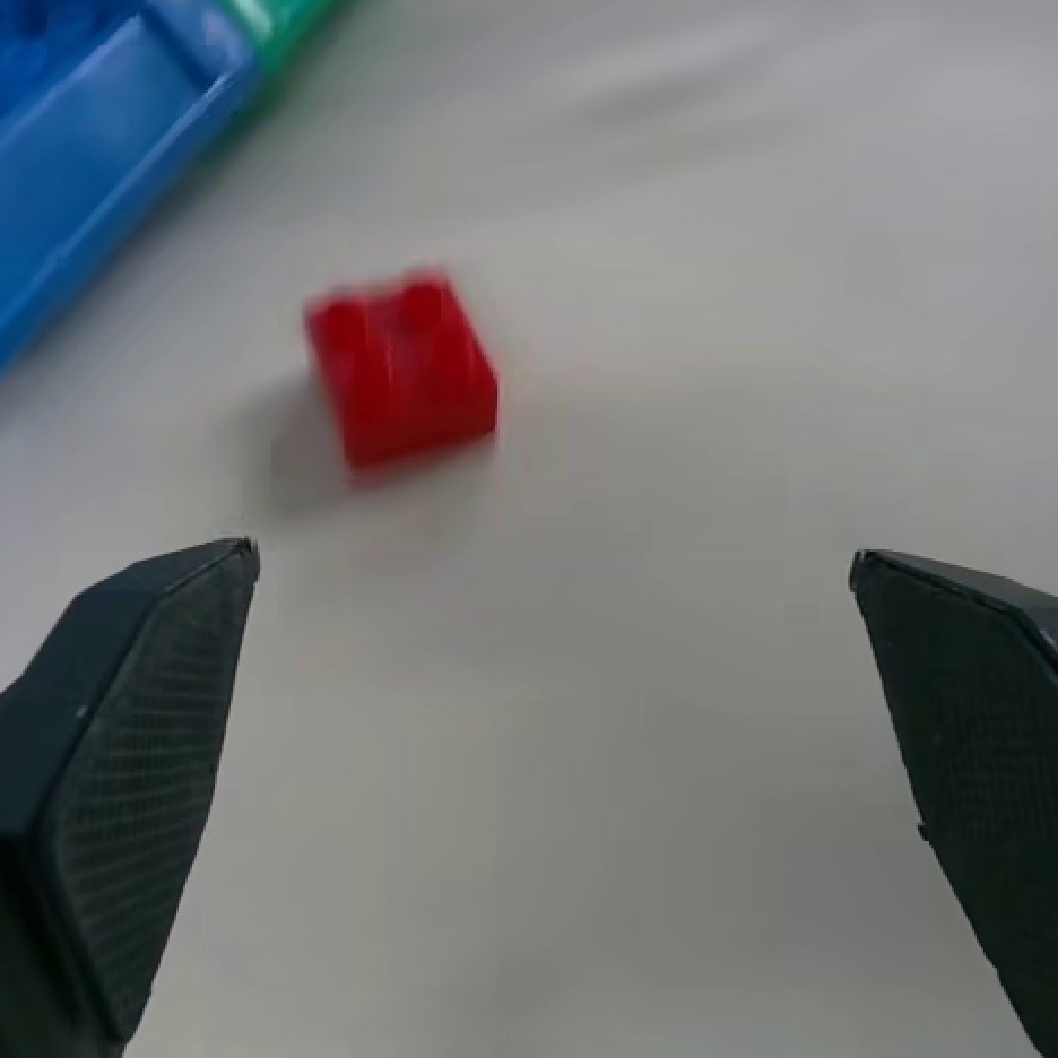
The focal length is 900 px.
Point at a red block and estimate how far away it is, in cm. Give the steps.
Pixel: (403, 369)
Edges: (326, 390), (483, 345)
Apparent size = sqrt((483 - 326)^2 + (390 - 345)^2) = 163 px
Actual size ≈ 3.3 cm
Distance = focal length * actual size / apparent size = 900 * 3.3 / 163 = 18.2 cm
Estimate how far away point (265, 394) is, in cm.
19.1
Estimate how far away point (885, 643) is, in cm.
9.5
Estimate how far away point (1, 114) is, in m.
0.212
